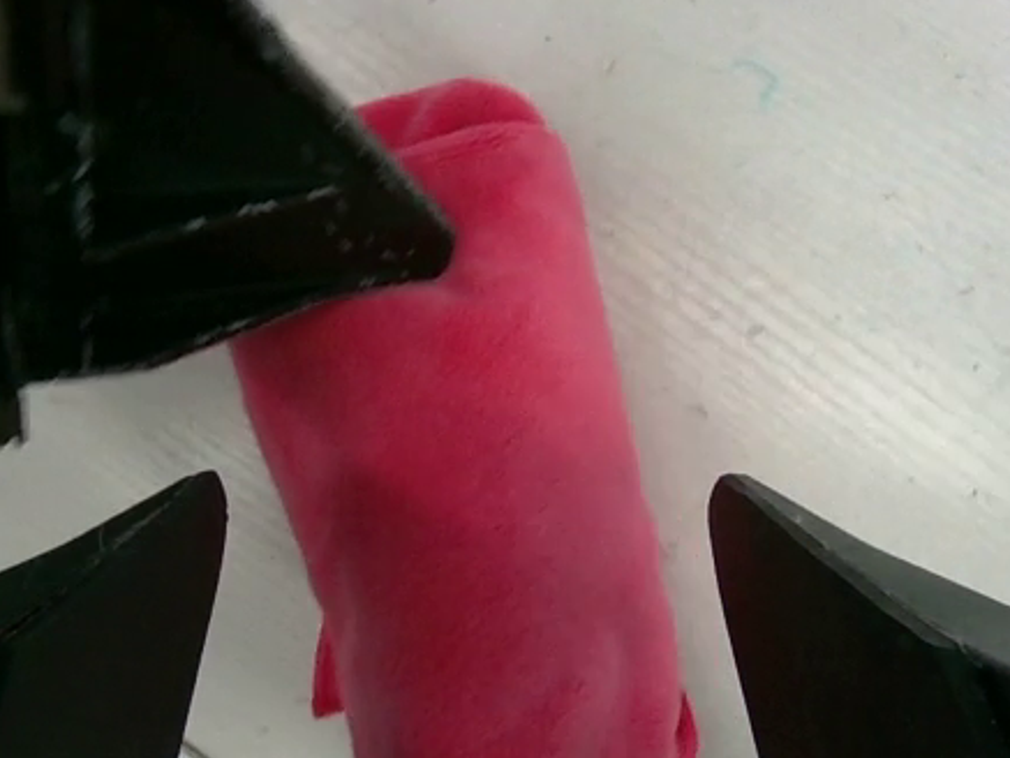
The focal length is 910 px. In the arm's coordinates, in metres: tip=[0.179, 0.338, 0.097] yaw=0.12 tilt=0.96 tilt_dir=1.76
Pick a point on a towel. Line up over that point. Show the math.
Towel: at (442, 426)
Where the gripper would land: (477, 493)
Error right in the image ≈ -0.007 m
Error up in the image ≈ 0.013 m
Image right, in the arm's axes = (cos(yaw), sin(yaw)) = (cos(0.12), sin(0.12)) = (0.993, 0.120)
Image up, in the arm's axes = (-sin(yaw), cos(yaw)) = (-0.120, 0.993)
Move = error right × image right + error up × image up = -0.007 × (0.993, 0.120) + 0.013 × (-0.120, 0.993) = (-0.009, 0.012) m
Goal = tip + move = (0.179, 0.338) + (-0.009, 0.012) = (0.170, 0.350) m
Length of the move = √((-0.009)² + 0.012²) = 0.015 m
Lined up to begin with (within 0.02 m)? 0.015 < 0.02, so yes
